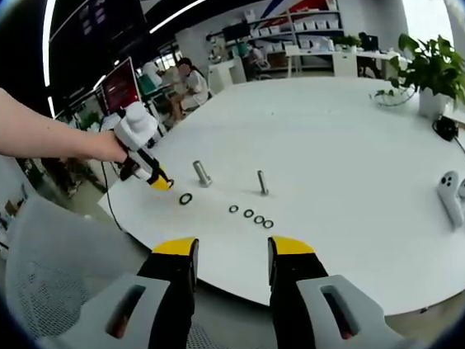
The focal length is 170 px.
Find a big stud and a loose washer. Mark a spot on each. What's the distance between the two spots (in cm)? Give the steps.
Big stud: at (202, 173), depth ≈ 40.4 cm
Loose washer: at (185, 199), depth ≈ 40.4 cm
Difference in the image plane ≈ 7.4 cm
Depth difference = 40.4 − 40.4 = 0.0 cm
Total distance = √(difference in the image plane² + depth difference²) = √(7.4² + 0.0²) = 7.4 cm
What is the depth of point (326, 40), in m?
2.185
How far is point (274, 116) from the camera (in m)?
0.611
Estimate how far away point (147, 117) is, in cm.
28.8
